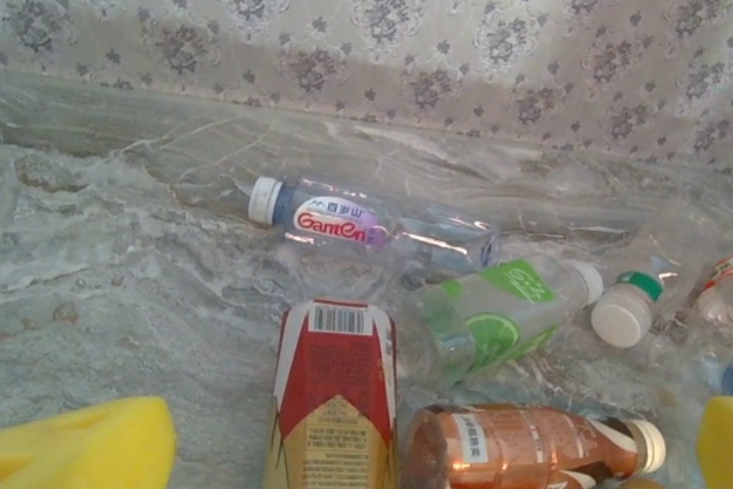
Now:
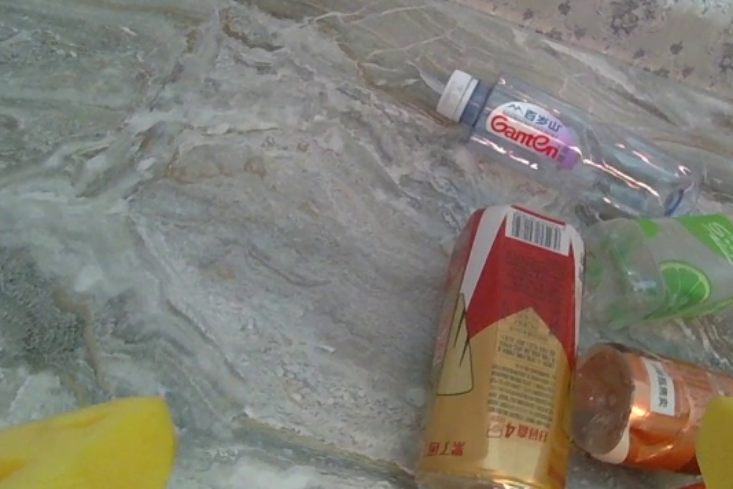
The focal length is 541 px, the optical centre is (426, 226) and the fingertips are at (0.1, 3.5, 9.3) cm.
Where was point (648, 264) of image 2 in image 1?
[455, 322]
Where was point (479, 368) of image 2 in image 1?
[292, 467]
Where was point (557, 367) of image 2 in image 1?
[370, 446]
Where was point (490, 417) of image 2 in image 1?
out of view
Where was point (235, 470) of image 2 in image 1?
out of view
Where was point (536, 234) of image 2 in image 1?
[339, 322]
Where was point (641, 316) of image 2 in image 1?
[465, 370]
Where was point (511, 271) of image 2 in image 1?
[316, 364]
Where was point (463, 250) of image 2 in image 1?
[277, 352]
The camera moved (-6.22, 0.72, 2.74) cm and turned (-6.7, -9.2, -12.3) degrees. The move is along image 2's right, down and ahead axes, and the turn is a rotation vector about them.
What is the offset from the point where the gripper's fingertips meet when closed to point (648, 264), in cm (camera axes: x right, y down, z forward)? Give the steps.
In image 1: (455, 322)
Lens distortion: small
Corrected for the turn = (455, 322) rotated by (6.7, 9.2, 12.3) degrees = (527, 273)
Parallax in x = 527 - 648 = -121 px
Pixels from centre = 527 - 426 = 101 px
Depth = (focal length * move right - pixels from centre * move ahead) / parallax = (541 * (-6.22) - 101 * 2.74) / (-121) = (-3365.02 - 276.74) / (-121) = -3641.76 / (-121) = 30.1 cm
Right of the camera = (x - centre x) * depth / focal length = (648 - 426) * 30.1 / 541 = 12.4 cm
Down from the camera = (y - centre y) * depth / focal length = (264 - 226) * 30.1 / 541 = 2.1 cm
From the fingertips = (right, down, depth) - fingertips = (12.4, 2.1, 30.1) - (0.1, 3.5, 9.3) = (12.3, -1.4, 20.8) cm
Between the fingers? no
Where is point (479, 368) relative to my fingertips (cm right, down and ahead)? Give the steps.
In image 1: (292, 467)
Lens distortion: small
Corrected for the turn = (292, 467) rotated by (6.7, 9.2, 12.3) degrees = (346, 367)
Parallax in x = 346 - 479 = -133 px
Pixels from centre = 346 - 426 = -80 px
Depth = (focal length * move right - pixels from centre * move ahead) / parallax = (541 * (-6.22) - (-80) * 2.74) / (-133) = (-3365.02 - (-219.2)) / (-133) = -3145.82 / (-133) = 23.7 cm
Right of the camera = (x - centre x) * depth / focal length = (479 - 426) * 23.7 / 541 = 2.3 cm
Down from the camera = (y - centre y) * depth / focal length = (368 - 226) * 23.7 / 541 = 6.2 cm
From the fingertips = (right, down, depth) - fingertips = (2.3, 6.2, 23.7) - (0.1, 3.5, 9.3) = (2.2, 2.7, 14.4) cm
Between the fingers? no
